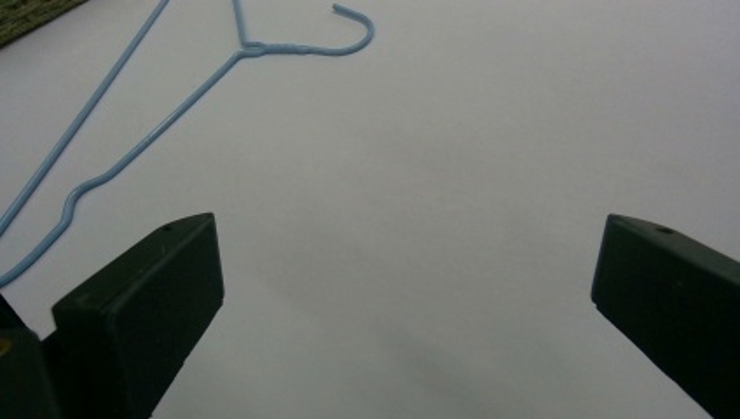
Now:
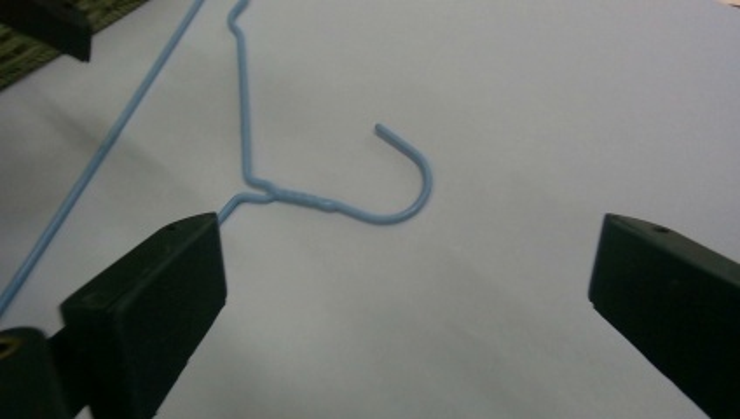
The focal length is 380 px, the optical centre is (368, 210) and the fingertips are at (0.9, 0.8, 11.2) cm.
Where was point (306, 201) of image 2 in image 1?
[287, 49]
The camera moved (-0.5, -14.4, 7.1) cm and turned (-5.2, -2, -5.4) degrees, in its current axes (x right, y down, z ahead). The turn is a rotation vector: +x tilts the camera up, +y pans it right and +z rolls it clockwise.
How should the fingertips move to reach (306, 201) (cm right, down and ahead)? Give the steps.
Same point in image 1: (287, 49)
Lens distortion: small
Without the rotation = (287, 49) rotated by (5.2, 2, 5.4) degrees = (315, 1)
Disparity in y = 1 - 201 = -200 px
Pixels from centre = 1 - 210 = -209 px
Depth = (focal length * move down - pixels from centre * move ahead) / disparity = (380 * (-14.4) - (-209) * 7.1) / (-200) = (-5472 - (-1483.9)) / (-200) = -3988.1 / (-200) = 19.9 cm
Right of the camera = (x - centre x) * depth / focal length = (306 - 368) * 19.9 / 380 = -3.2 cm
Down from the camera = (y - centre y) * depth / focal length = (201 - 210) * 19.9 / 380 = -0.5 cm
From the fingertips = (right, down, depth) - fingertips = (-3.2, -0.5, 19.9) - (0.9, 0.8, 11.2) = (-4.1, -1.3, 8.7) cm
Between the fingers? no
